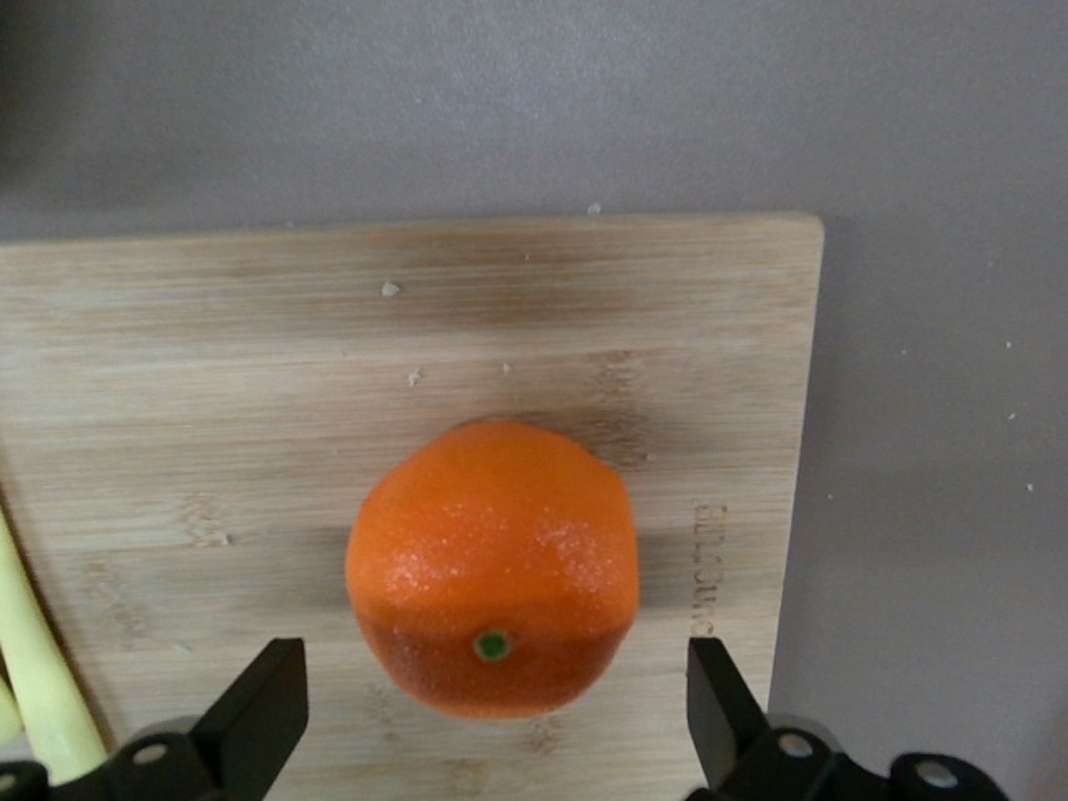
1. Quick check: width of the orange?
The breadth of the orange is about 6.8 cm.
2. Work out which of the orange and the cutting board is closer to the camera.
The orange and the cutting board differ in depth, and the closer of them is the orange.
